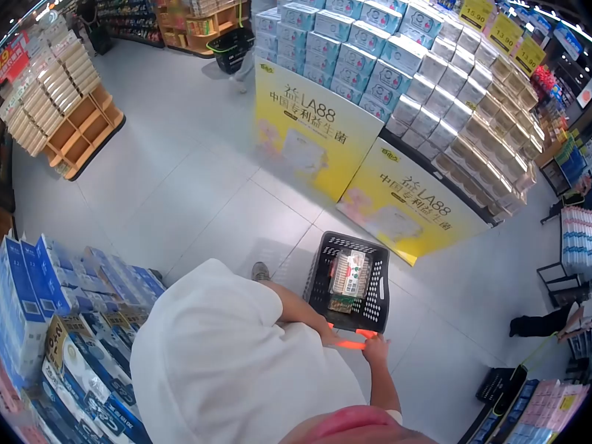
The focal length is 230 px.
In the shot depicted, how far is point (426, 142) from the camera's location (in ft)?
2.748

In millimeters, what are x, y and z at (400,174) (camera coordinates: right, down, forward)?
(544, -241, 1084)

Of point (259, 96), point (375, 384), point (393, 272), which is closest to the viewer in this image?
point (375, 384)

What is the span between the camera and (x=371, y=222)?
1.675m

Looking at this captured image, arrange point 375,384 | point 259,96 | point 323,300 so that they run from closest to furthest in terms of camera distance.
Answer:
point 375,384
point 259,96
point 323,300

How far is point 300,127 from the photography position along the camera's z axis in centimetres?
130.3

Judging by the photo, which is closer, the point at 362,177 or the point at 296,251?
the point at 362,177

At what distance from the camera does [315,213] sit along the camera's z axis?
168.1 cm

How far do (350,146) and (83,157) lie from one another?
2.500 m

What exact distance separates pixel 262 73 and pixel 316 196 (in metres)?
0.938

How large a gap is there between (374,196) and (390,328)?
118.4cm

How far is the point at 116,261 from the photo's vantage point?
3.246 feet

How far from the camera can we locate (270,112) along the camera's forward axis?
136.3cm

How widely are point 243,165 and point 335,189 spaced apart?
75.6 centimetres

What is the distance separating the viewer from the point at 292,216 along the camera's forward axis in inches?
65.96

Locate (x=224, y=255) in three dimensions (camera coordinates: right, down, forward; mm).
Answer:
(-497, 241, 1547)

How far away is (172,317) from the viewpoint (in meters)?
0.158

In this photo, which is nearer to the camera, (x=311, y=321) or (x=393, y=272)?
(x=311, y=321)

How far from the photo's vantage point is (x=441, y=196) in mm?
997

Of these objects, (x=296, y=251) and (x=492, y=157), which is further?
(x=296, y=251)

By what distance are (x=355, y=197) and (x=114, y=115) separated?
2391 mm

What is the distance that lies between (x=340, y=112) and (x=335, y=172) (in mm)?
488

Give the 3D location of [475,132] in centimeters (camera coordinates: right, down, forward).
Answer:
(73.0, -34.3, 66.0)
